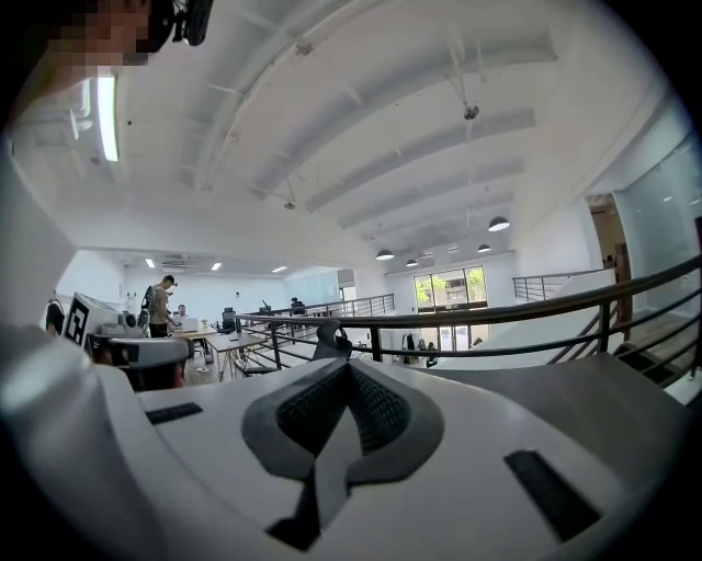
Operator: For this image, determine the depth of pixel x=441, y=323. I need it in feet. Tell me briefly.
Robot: Pixel x=441, y=323 sits about 2.7ft away.
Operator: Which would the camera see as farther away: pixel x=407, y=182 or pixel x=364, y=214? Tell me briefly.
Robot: Pixel x=364, y=214.
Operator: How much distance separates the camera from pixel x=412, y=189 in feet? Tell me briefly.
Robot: 13.2ft from the camera.
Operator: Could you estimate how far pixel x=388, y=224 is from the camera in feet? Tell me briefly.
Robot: Pixel x=388, y=224 sits about 18.9ft away.
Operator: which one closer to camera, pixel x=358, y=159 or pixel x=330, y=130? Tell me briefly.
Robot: Pixel x=330, y=130 sits closer.
